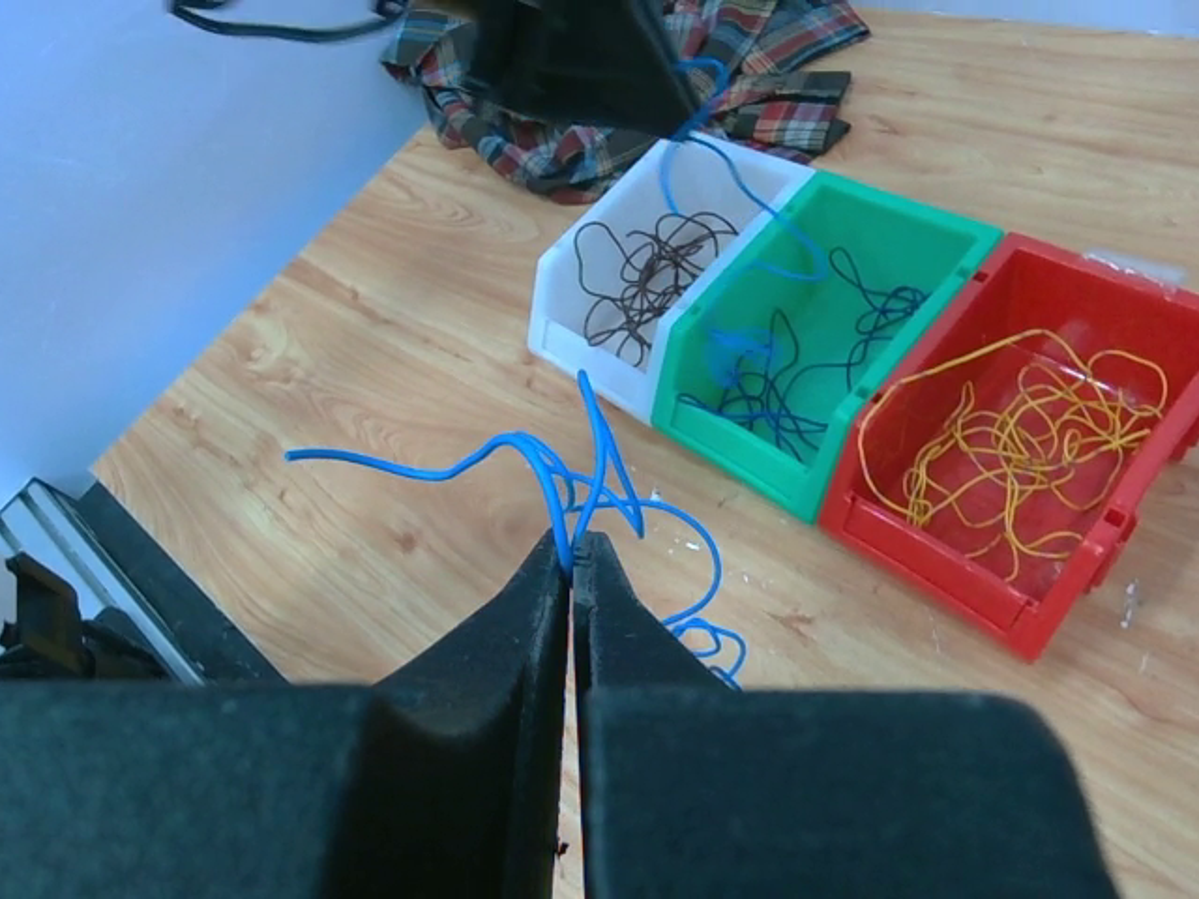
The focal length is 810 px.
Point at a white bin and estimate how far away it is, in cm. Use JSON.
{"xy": [632, 206], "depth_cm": 55.2}
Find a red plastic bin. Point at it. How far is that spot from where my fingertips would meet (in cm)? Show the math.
Where the fingertips would meet: at (578, 551), depth ~ 14.9 cm
Red plastic bin: at (1040, 289), depth ~ 42.1 cm
Ahead = object depth - fingertip depth = 42.1 - 14.9 = 27.2 cm
Right of the fingertips ~ 23.2 cm
Down from the fingertips ~ -10.1 cm
Distance = sqrt(ahead**2 + right**2 + down**2) = sqrt(27.2**2 + 23.2**2 + (-10.1)**2) = 37.1 cm
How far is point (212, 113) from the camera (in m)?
0.712
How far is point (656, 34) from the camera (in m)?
0.316
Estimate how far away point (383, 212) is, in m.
0.766
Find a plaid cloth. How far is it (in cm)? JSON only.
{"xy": [765, 36], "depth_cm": 69.3}
